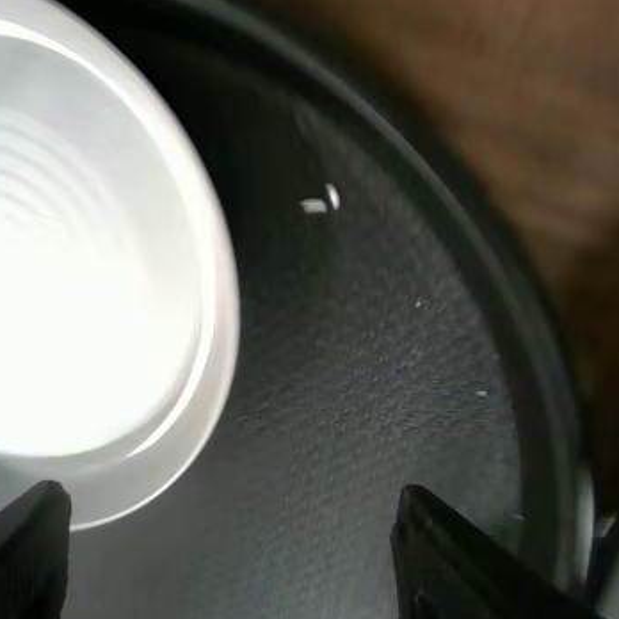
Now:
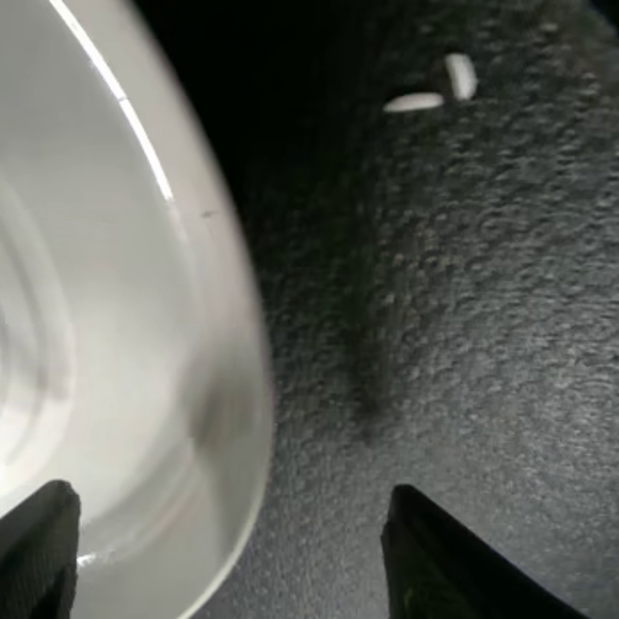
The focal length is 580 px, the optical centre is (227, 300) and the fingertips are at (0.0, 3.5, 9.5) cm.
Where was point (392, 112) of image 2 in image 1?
[304, 207]
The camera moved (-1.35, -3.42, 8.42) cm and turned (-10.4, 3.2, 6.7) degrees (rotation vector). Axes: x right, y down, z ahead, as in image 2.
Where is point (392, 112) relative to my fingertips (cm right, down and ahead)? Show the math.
In image 1: (304, 207)
Lens distortion: small
Without the rotation = (304, 207) rotated by (10.4, -3.2, -6.7) degrees = (256, 89)
Parallax in x = 256 - 392 = -136 px
Pixels from centre = 256 - 227 = 29 px
Depth = (focal length × move right - pixels from centre × move ahead) / parallax = (580 × (-1.35) - 29 × 8.42) / (-136) = (-783 - 244.18) / (-136) = -1027.18 / (-136) = 7.6 cm
Right of the camera = (x - centre x) × depth / focal length = (392 - 227) × 7.6 / 580 = 2.2 cm
Down from the camera = (y - centre y) × depth / focal length = (112 - 300) × 7.6 / 580 = -2.5 cm
From the fingertips = (right, down, depth) - fingertips = (2.2, -2.5, 7.6) - (0.0, 3.5, 9.5) = (2.2, -6.0, -1.9) cm
Between the fingers? no
